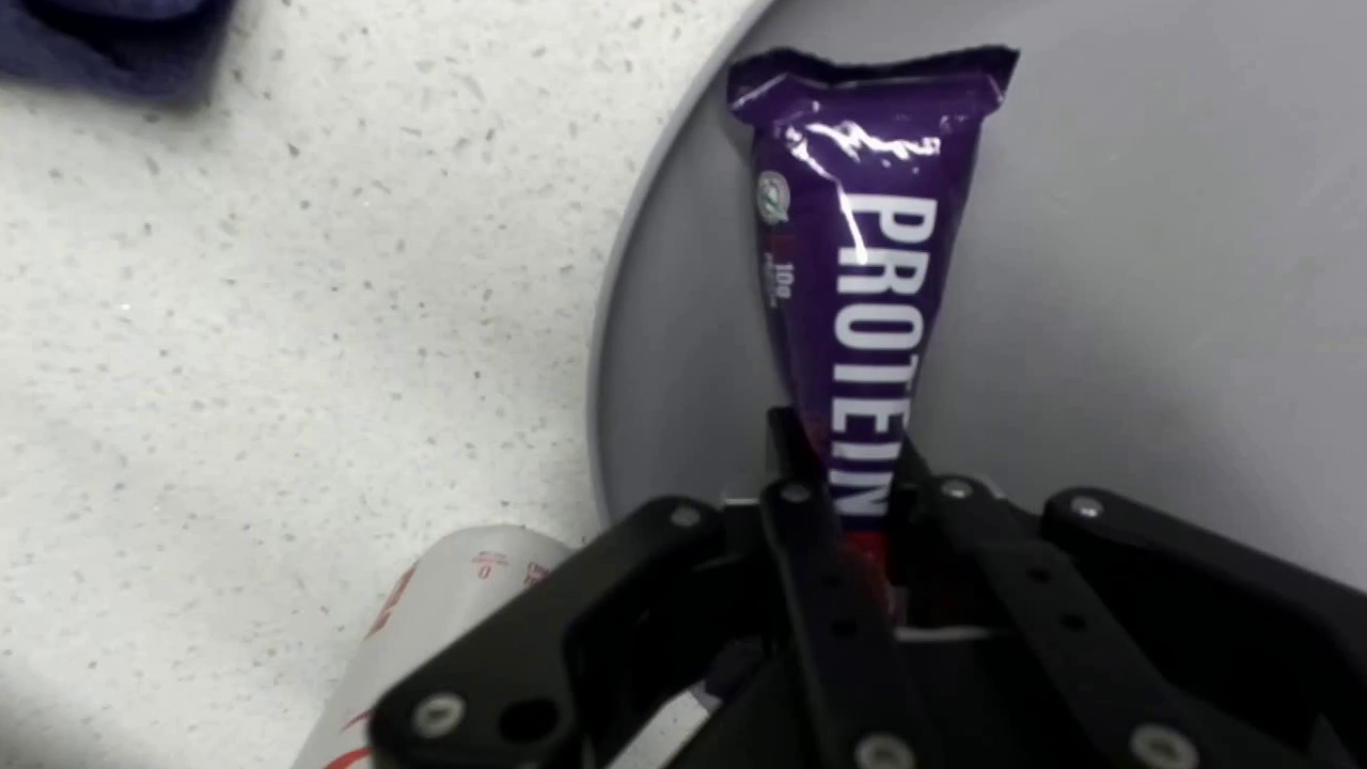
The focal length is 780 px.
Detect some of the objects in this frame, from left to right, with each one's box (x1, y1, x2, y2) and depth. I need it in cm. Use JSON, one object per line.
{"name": "white can", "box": [293, 525, 570, 769], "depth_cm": 18.2}
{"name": "gray plate", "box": [590, 0, 1367, 584], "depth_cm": 16.9}

